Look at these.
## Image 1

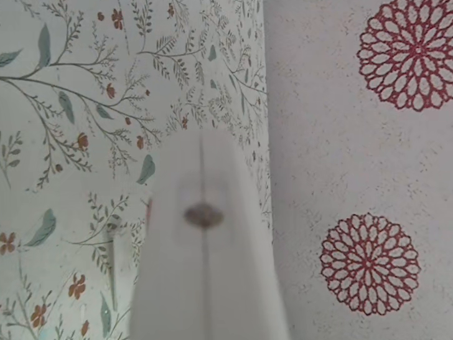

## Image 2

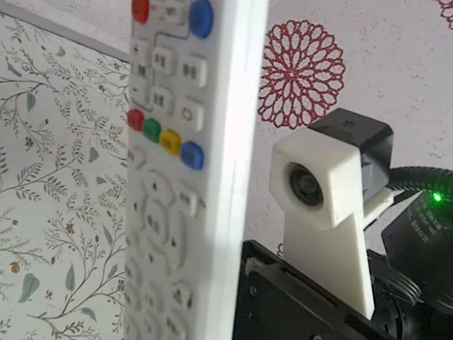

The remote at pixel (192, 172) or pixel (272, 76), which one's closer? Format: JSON {"result": "remote at pixel (192, 172)"}
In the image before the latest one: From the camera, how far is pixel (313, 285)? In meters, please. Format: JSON {"result_m": 0.828}
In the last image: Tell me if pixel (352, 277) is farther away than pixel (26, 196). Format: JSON {"result": false}
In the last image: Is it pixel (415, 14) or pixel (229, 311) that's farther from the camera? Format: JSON {"result": "pixel (415, 14)"}
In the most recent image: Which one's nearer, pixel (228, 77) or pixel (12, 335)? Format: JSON {"result": "pixel (228, 77)"}
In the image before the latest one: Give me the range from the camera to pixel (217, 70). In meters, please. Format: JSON {"result_m": 0.556}
